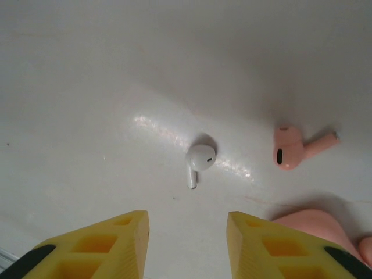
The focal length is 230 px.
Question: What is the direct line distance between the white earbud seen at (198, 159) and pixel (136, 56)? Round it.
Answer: Around 7 centimetres.

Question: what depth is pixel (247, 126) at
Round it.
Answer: Around 12 centimetres.

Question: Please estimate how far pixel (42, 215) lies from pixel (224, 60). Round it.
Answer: Around 21 centimetres.

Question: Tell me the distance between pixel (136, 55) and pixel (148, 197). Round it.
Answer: Around 10 centimetres.

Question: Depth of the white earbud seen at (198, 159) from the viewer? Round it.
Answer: Around 13 centimetres.

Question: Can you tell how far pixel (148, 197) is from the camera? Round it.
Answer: Around 17 centimetres.

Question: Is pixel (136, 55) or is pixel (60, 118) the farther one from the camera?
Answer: Pixel (60, 118).

